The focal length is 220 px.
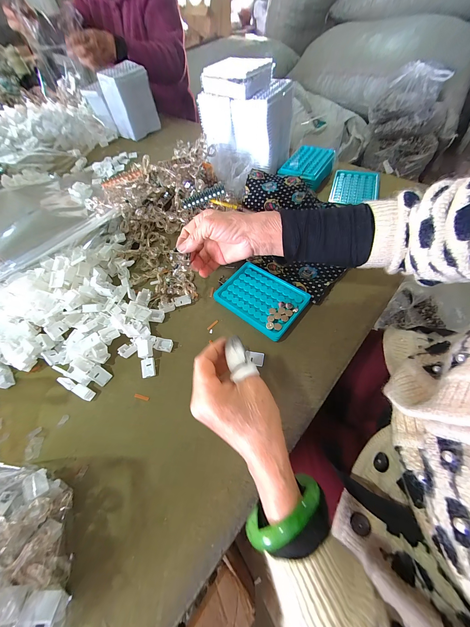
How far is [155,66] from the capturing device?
0.892 m

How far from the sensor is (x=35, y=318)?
35.8 centimetres

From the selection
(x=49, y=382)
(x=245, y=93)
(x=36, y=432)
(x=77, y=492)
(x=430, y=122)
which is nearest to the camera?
(x=77, y=492)

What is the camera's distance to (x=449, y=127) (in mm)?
1312

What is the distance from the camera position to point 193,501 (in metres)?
0.250

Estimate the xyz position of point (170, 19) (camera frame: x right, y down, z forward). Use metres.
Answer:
(-0.231, -1.047, 0.796)

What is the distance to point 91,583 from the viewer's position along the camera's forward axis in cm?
22.1

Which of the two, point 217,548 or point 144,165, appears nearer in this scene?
point 217,548

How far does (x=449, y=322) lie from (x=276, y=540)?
3.653 ft

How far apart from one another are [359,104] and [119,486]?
228.6 centimetres

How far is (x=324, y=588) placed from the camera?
16.5 cm

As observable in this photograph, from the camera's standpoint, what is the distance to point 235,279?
39.6 centimetres

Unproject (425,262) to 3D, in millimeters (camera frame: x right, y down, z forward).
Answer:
(230, -61, 269)

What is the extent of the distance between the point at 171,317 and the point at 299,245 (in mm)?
235

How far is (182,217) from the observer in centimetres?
47.5

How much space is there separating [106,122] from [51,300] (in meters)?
0.792

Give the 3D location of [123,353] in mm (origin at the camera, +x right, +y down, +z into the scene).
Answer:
(-172, 61, 346)

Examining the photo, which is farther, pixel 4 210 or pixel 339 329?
pixel 4 210

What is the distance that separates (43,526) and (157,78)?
1403 mm

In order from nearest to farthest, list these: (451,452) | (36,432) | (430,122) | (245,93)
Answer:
(451,452)
(36,432)
(245,93)
(430,122)

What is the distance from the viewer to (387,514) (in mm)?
246

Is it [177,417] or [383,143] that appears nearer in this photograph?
[177,417]

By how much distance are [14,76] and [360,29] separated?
2.138 meters
